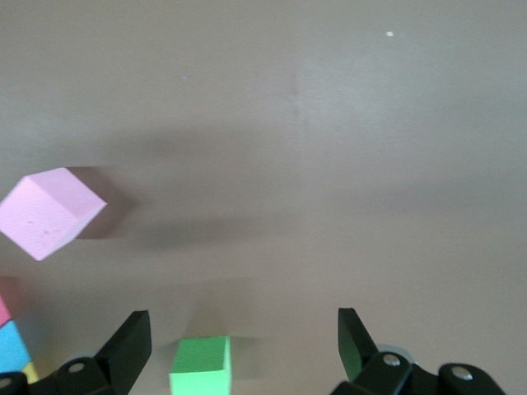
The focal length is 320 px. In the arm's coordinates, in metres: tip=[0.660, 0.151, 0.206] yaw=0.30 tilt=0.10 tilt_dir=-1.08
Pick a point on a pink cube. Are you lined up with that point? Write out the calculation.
Pink cube: pixel (50, 206)
Where the gripper would land: (250, 211)
Gap right in the picture ≈ -0.184 m
Gap up in the picture ≈ 0.027 m
Picture right, in the arm's axes = (cos(yaw), sin(yaw)) = (cos(0.30), sin(0.30)) = (0.955, 0.296)
Picture up, in the arm's axes = (-sin(yaw), cos(yaw)) = (-0.296, 0.955)
Move = gap right * picture right + gap up * picture up = -0.184 * (0.955, 0.296) + 0.027 * (-0.296, 0.955) = (-0.184, -0.029) m
New position = tip + move = (0.660, 0.151) + (-0.184, -0.029) = (0.476, 0.122) m
Distance to move = sqrt((-0.184)^2 + (-0.029)^2) = 0.186 m
Lined up (within 0.02 m)? 0.186 >= 0.02, so no
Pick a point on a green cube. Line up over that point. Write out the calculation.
Green cube: pixel (200, 372)
Where the gripper would land: (250, 211)
Gap right in the picture ≈ -0.058 m
Gap up in the picture ≈ -0.166 m
Picture right, in the arm's axes = (cos(yaw), sin(yaw)) = (cos(0.30), sin(0.30)) = (0.955, 0.296)
Picture up, in the arm's axes = (-sin(yaw), cos(yaw)) = (-0.296, 0.955)
Move = gap right * picture right + gap up * picture up = -0.058 * (0.955, 0.296) + (-0.166) * (-0.296, 0.955) = (-0.006, -0.176) m
New position = tip + move = (0.660, 0.151) + (-0.006, -0.176) = (0.654, -0.025) m
Distance to move = sqrt((-0.006)^2 + (-0.176)^2) = 0.176 m
Already lined up (within 0.02 m)? 0.176 >= 0.02, so no
